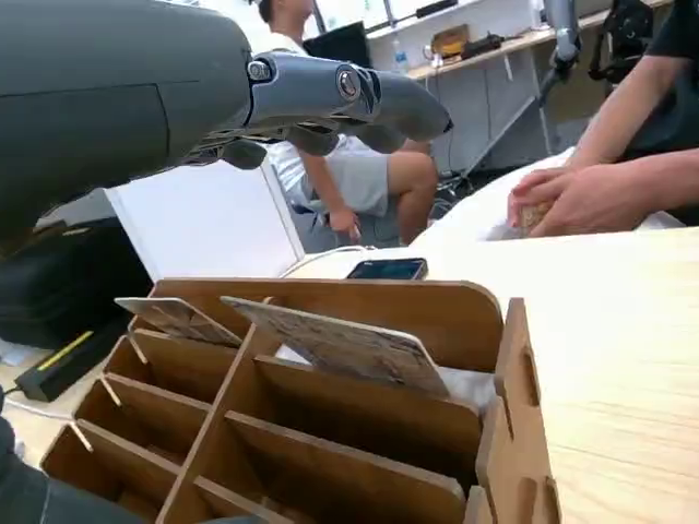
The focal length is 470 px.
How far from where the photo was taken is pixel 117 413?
0.23 meters

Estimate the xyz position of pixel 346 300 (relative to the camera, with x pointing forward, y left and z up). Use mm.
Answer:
(170, 1, -14)

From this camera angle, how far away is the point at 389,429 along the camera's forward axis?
0.505 feet

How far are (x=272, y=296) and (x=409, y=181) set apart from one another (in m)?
1.48

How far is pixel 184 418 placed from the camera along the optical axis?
0.623ft

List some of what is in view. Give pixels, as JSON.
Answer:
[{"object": "cards", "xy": [341, 344]}]

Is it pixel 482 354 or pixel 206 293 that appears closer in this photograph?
pixel 482 354

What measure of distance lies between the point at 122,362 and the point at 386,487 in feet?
0.54

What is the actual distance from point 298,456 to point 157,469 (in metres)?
0.06

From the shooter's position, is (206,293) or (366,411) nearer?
(366,411)

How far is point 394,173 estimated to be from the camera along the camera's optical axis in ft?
5.27

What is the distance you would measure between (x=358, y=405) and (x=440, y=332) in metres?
0.04

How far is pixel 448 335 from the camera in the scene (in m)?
0.15

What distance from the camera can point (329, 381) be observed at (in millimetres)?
156

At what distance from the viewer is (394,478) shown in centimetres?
12.6

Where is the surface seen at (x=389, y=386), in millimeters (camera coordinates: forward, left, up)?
(142, -12, -38)

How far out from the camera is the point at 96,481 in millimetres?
224
